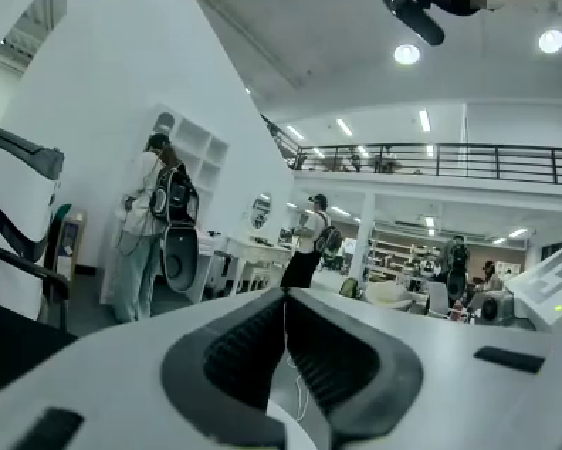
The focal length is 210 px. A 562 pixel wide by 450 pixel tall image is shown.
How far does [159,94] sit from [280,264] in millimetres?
2819

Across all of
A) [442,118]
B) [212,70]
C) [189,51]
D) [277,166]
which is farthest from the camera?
[442,118]

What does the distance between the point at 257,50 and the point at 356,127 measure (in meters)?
4.215

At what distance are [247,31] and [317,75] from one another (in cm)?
248.4

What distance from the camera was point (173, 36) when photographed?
1.652 meters

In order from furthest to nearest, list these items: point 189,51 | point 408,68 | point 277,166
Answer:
point 408,68
point 277,166
point 189,51

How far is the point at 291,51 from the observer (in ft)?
15.531

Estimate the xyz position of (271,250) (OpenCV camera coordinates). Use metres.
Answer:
(-0.133, 0.374, 3.132)

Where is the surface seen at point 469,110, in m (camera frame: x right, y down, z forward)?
(4.887, -2.716, 3.875)

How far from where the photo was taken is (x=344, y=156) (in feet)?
18.954

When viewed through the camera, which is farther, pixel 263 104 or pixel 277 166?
pixel 263 104

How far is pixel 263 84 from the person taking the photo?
628.3cm

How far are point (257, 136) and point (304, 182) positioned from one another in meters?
2.767

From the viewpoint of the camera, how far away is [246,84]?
643.1 cm

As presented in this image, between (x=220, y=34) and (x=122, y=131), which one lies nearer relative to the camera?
(x=122, y=131)

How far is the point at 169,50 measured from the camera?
1684 millimetres

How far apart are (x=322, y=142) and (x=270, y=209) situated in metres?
5.830

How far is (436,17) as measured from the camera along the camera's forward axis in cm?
239.4

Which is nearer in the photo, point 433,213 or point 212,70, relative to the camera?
point 212,70

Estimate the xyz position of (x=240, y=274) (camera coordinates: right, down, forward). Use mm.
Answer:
(-512, 642, 2734)

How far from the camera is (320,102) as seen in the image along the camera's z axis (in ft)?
19.161

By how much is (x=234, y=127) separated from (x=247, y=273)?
1962mm

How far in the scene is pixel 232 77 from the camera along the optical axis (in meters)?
2.355
